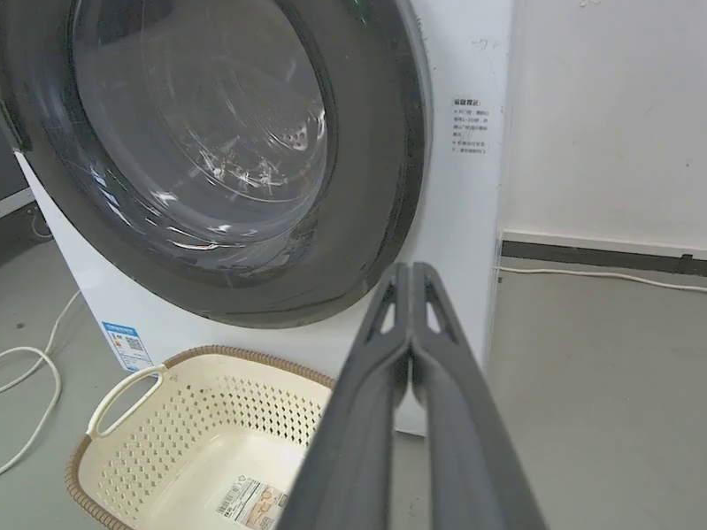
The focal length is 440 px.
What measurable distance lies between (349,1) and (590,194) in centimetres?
75.4

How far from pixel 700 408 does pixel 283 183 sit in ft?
2.35

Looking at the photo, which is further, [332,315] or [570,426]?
[570,426]

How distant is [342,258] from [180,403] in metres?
0.37

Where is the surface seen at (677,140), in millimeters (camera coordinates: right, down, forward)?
(620, -240, 753)

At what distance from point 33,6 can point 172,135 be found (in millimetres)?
175

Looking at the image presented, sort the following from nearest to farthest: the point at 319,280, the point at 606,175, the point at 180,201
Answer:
the point at 319,280
the point at 180,201
the point at 606,175

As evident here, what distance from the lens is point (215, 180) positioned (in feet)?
1.81

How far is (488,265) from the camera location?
42.6cm

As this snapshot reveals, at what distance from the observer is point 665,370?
69.1 centimetres

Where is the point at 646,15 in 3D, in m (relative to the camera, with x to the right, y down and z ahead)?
(0.506, -0.434, 0.674)

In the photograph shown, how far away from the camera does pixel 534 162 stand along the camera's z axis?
34.60 inches

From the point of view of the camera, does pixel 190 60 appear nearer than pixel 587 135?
Yes

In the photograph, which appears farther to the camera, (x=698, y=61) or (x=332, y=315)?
(x=698, y=61)

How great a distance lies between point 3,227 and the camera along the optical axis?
4.482 feet

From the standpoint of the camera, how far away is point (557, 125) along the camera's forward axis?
0.82 meters

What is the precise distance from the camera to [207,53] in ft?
1.50

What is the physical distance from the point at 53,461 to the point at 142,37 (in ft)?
2.08

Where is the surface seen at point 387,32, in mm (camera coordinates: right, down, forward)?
(24, -171, 309)

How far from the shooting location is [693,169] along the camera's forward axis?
30.22 inches

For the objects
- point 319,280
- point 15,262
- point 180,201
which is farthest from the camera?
point 15,262

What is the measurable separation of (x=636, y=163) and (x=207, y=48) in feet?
2.62

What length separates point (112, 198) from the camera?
54.3cm
